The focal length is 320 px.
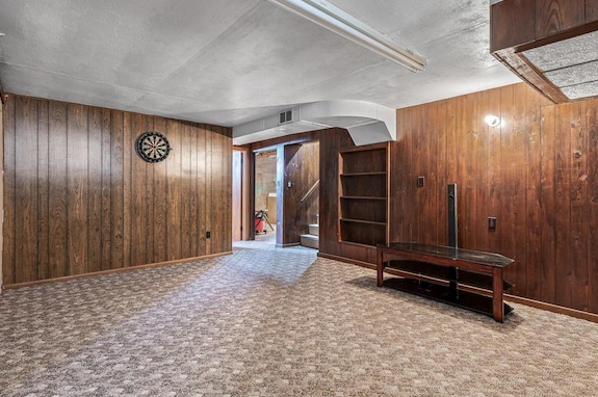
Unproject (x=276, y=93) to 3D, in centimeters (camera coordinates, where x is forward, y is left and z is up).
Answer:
(367, 27, 121)

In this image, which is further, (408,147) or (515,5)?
(408,147)

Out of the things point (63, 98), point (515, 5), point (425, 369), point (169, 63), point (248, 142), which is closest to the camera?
point (515, 5)

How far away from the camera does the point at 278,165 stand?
6839 millimetres

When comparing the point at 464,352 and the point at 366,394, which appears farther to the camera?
the point at 464,352

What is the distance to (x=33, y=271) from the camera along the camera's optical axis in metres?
3.76

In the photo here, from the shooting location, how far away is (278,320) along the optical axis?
110 inches

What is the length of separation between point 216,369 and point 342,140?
3.99 m

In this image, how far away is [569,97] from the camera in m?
2.77

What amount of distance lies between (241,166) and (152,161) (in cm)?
275

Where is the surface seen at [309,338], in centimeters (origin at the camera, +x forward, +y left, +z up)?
(248, -8, -108)

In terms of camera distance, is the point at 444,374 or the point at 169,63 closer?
the point at 444,374

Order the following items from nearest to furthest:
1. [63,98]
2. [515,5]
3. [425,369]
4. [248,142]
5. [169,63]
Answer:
[515,5] → [425,369] → [169,63] → [63,98] → [248,142]

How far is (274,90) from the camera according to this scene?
359 cm

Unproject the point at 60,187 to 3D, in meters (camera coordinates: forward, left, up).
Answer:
(3.96, 3.04, 0.14)

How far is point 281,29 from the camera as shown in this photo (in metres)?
2.21

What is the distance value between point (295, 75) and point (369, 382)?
2.63m

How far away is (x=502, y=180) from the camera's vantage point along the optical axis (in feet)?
11.5

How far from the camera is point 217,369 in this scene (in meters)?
2.02

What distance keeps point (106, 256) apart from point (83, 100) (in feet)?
6.80

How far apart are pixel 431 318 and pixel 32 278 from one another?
4496mm

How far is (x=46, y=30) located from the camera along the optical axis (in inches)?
86.4

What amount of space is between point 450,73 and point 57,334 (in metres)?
4.12
